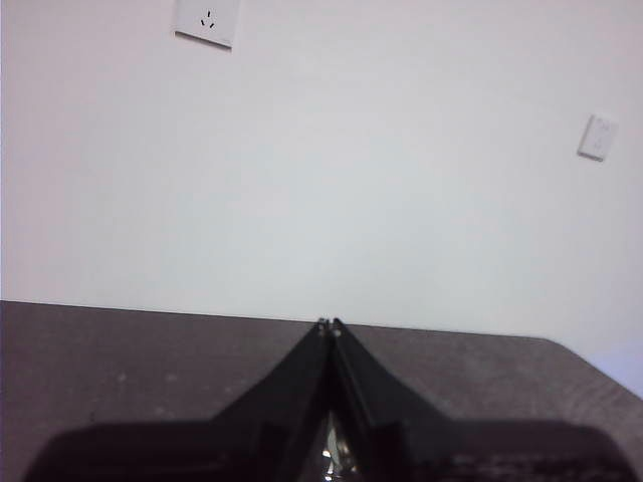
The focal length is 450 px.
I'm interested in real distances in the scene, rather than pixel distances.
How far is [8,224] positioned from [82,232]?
0.339ft

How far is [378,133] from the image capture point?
0.869 meters

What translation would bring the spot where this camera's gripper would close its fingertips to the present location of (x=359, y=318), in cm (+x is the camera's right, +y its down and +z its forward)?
(6.6, 14.2, 86.2)

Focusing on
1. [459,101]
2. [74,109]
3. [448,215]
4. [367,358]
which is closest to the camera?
[367,358]

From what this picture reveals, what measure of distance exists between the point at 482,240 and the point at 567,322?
0.400 metres

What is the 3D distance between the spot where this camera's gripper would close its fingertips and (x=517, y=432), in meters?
0.080

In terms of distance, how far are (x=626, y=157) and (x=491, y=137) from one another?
1.283 feet

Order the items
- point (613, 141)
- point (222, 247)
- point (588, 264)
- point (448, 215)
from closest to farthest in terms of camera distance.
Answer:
point (222, 247) → point (448, 215) → point (613, 141) → point (588, 264)

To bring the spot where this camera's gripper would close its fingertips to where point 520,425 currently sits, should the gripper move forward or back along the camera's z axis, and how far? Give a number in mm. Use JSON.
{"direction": "back", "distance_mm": 77}

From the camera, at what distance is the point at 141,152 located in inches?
29.34

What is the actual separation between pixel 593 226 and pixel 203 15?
3.241 ft

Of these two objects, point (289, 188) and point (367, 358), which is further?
point (289, 188)

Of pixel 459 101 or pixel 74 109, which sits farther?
pixel 459 101

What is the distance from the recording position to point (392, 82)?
2.775 ft

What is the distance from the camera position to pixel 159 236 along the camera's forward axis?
797mm

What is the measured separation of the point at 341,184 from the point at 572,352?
2.500 ft

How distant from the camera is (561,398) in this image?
89.6 centimetres

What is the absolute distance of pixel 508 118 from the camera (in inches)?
37.43

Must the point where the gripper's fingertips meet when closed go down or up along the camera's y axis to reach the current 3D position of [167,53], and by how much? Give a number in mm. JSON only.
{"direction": "up", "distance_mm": 318}

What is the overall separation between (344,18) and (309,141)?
0.212 metres

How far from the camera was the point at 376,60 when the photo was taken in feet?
2.701

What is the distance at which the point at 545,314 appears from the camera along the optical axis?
1.179 meters

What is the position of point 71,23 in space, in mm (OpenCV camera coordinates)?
(-369, -313, 656)

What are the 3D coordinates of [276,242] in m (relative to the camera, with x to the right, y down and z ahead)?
(-0.100, 0.002, 0.874)

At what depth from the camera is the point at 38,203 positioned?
720 millimetres

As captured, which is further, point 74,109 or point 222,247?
point 222,247

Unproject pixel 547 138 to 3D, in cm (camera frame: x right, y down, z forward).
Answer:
(47.3, -22.5, 99.5)
